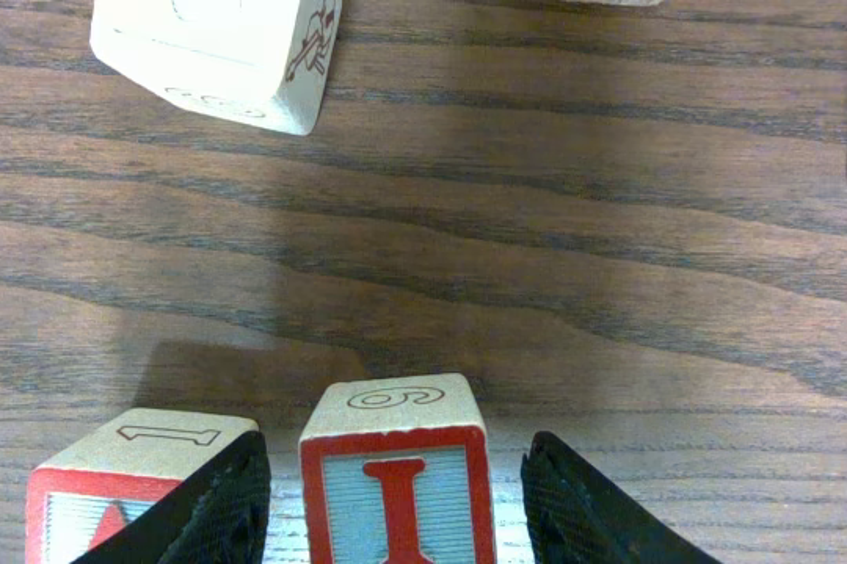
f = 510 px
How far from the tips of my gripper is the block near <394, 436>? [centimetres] The fingertips are 1.9 cm from the block near <394, 436>.
